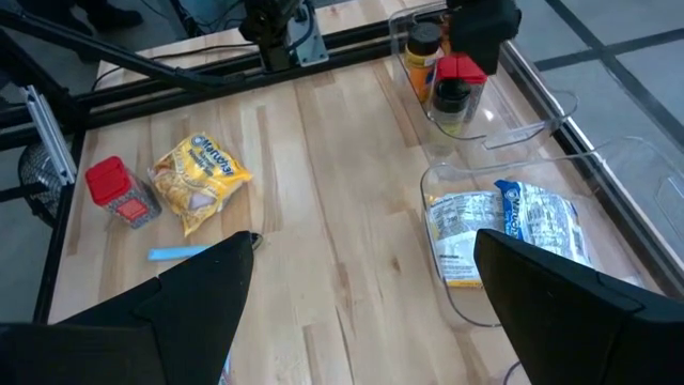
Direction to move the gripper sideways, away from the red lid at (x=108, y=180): right.
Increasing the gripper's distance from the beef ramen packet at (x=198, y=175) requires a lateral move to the right.
